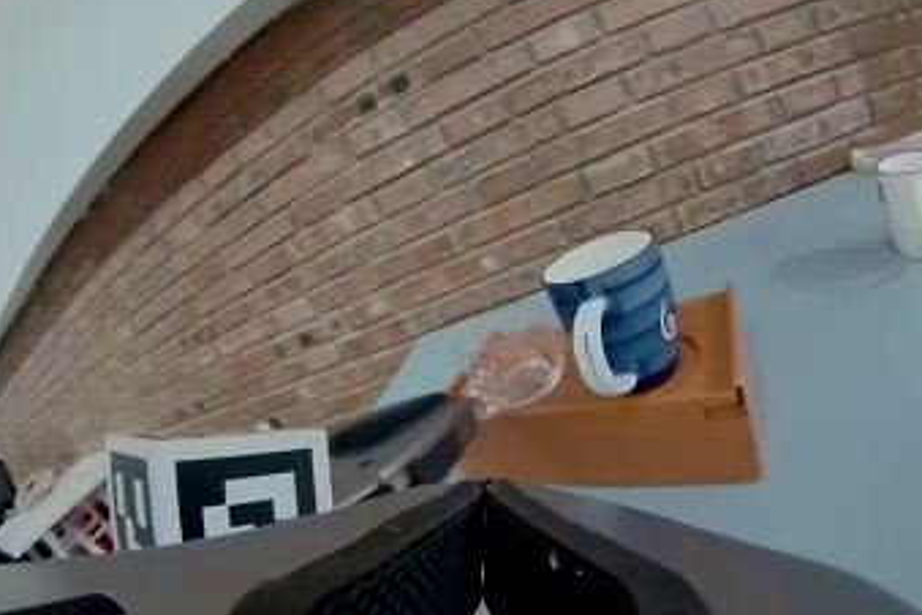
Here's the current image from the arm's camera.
Tip to tip, the blue mug measures about 10.4 cm.
